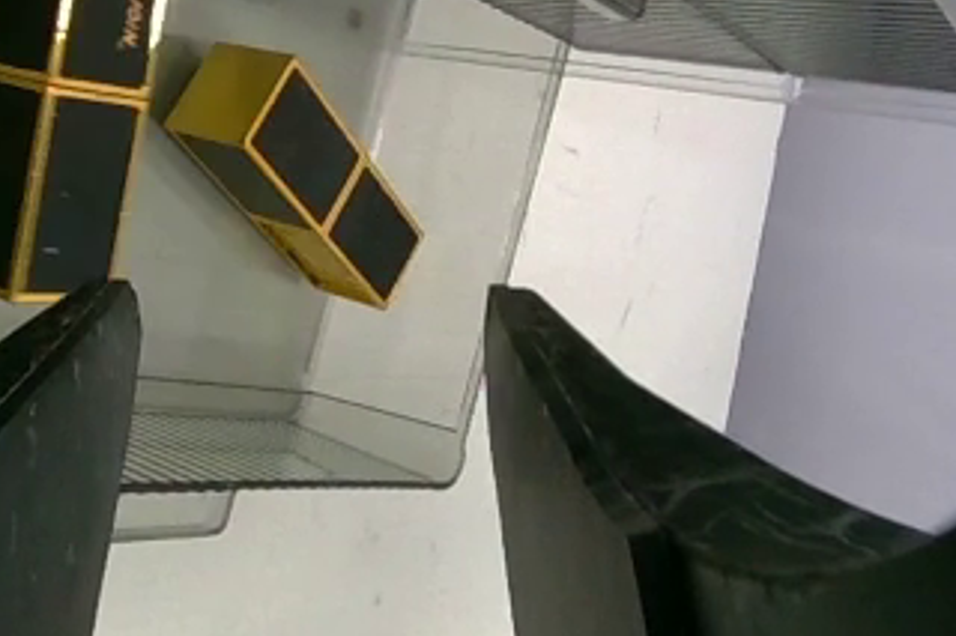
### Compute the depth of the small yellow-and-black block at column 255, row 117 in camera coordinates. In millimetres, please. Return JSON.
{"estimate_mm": 242}

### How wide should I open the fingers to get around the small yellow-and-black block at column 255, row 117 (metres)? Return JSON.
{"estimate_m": 0.030}

